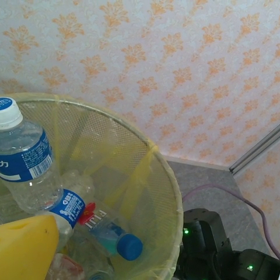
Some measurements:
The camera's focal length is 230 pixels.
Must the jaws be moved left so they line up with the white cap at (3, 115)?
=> Yes
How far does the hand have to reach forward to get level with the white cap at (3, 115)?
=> 0.142m
